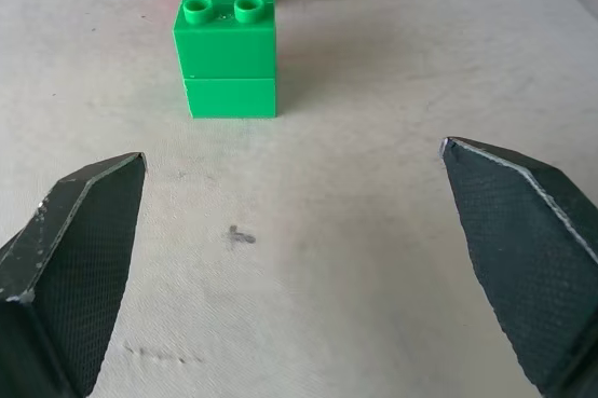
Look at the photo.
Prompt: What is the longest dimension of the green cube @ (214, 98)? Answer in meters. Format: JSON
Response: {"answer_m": 0.03}

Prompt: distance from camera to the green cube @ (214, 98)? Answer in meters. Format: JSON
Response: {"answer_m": 0.15}

